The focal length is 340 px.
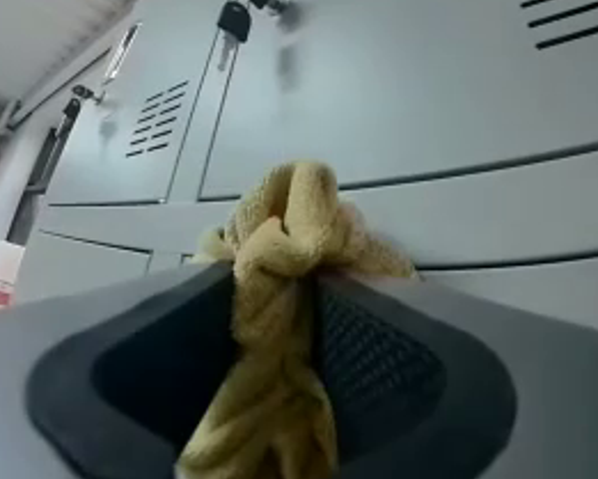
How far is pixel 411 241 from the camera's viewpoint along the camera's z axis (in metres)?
0.122

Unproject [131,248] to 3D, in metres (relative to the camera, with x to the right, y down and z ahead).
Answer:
(-0.110, 0.011, 0.225)

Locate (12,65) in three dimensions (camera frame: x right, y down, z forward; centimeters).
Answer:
(-278.8, -142.4, 241.7)

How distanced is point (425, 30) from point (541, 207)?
0.299ft

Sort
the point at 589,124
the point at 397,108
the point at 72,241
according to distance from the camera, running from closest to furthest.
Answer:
the point at 589,124
the point at 397,108
the point at 72,241

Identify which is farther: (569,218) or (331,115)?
(331,115)

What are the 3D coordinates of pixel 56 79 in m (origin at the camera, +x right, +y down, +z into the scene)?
(-2.138, -1.230, 2.380)

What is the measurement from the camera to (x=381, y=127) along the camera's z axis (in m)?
0.137

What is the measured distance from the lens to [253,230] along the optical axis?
120 millimetres

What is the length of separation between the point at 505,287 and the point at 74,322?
113 millimetres

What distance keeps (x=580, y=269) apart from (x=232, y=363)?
111mm

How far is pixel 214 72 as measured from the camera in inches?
8.81

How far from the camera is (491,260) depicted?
106 millimetres

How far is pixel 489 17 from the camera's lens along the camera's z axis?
113 mm

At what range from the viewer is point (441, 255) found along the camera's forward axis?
0.378 ft

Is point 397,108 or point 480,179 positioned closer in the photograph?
point 480,179

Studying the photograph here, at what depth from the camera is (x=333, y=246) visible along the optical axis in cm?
11.7

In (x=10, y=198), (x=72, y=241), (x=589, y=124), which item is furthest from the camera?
(x=10, y=198)

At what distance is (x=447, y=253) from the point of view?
0.114m

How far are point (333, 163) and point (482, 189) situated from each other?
0.204ft

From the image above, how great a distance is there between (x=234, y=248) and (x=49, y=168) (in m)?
3.675

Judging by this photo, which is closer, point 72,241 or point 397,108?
point 397,108

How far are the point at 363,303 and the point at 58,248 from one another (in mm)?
321
